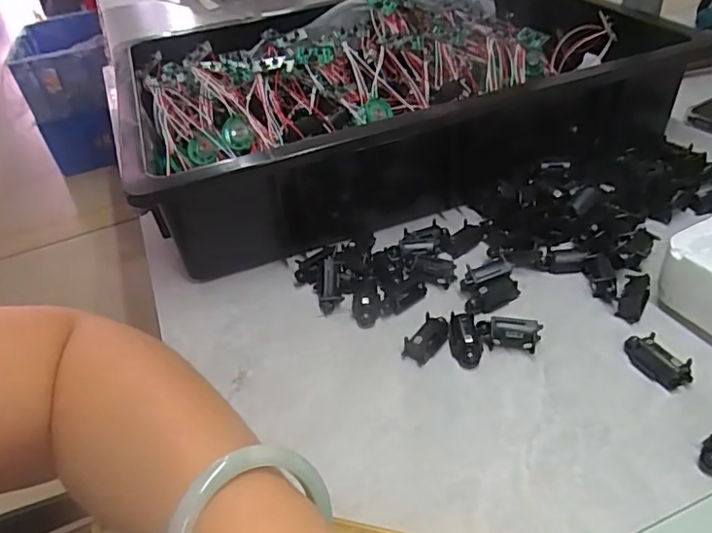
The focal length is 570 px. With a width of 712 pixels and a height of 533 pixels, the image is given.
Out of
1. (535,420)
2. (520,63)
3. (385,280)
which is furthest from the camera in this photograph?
(520,63)

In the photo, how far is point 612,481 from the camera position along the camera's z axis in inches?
10.54

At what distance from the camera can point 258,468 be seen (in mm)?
218

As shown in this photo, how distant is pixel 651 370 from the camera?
1.020 ft

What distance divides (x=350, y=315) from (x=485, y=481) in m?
0.14

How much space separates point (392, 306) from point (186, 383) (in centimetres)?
14.7

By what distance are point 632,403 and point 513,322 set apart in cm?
7.3

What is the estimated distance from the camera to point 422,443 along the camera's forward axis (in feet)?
0.96

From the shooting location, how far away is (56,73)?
7.377 feet

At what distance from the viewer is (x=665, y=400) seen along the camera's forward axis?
30.1 cm

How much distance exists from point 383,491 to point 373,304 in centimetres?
12.4

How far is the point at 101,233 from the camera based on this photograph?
2.10 m

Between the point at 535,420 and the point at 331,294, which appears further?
the point at 331,294

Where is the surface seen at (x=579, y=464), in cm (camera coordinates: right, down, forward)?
(10.8, 9.6, 27.6)

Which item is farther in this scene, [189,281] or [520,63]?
[520,63]

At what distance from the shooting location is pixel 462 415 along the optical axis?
0.30m

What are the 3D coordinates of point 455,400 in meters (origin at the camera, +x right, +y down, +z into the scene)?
(0.054, 0.073, 0.312)

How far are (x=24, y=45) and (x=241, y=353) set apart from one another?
2.65m

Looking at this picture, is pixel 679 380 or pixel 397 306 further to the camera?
pixel 397 306

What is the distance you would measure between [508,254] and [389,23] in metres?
0.30

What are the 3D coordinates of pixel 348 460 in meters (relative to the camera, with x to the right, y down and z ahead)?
(-0.004, 0.098, 0.289)

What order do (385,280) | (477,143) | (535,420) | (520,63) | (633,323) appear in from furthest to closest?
(520,63)
(477,143)
(385,280)
(633,323)
(535,420)

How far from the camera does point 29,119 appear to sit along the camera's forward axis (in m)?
2.36
